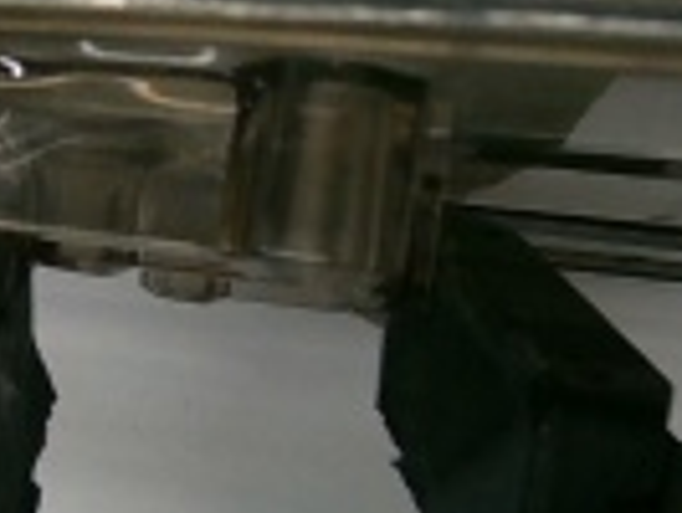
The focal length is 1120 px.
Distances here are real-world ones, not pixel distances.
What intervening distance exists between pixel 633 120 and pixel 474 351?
0.037 metres

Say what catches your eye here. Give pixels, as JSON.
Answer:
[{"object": "clear plastic drawer handle", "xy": [130, 156]}]

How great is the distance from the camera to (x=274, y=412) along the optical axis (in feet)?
0.473

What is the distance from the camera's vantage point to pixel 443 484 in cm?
9.0

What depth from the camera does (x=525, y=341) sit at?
7.9 cm

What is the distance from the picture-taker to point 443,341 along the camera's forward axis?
0.090 m

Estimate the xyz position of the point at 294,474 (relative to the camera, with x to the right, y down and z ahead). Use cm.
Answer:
(-0.6, 2.8, 14.3)

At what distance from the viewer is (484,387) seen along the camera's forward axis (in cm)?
8.2

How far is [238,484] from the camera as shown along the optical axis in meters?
0.144

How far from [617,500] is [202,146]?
4.2cm

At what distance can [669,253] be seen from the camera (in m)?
0.104

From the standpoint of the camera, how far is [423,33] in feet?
0.124

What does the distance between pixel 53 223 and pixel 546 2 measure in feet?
0.079

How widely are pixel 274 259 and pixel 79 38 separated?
12mm

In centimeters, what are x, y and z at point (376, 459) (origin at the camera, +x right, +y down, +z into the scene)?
(0.4, 2.5, 14.2)
